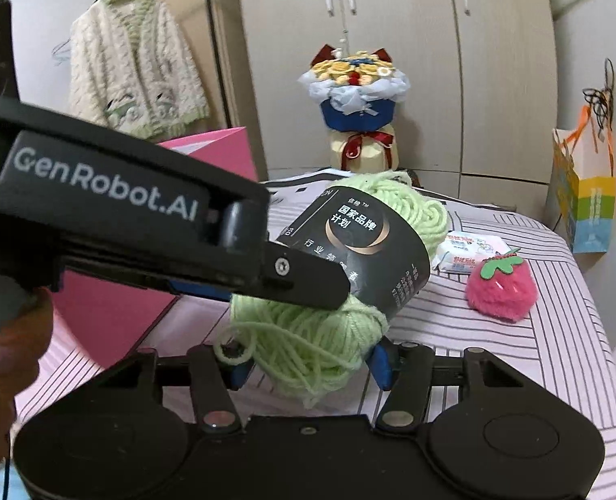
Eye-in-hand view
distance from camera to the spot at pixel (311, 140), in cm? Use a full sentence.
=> The camera is separated from the spot at pixel (311, 140) by 100 centimetres.
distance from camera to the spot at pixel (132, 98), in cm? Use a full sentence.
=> The camera is separated from the spot at pixel (132, 98) by 83 centimetres.
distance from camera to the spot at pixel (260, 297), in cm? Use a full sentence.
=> The camera is separated from the spot at pixel (260, 297) by 8 centimetres.
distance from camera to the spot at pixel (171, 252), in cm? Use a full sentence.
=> The camera is separated from the spot at pixel (171, 252) by 4 centimetres.
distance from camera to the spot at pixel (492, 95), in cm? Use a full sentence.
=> The camera is separated from the spot at pixel (492, 95) by 71 centimetres.
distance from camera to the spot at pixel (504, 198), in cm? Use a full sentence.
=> The camera is separated from the spot at pixel (504, 198) by 87 centimetres.
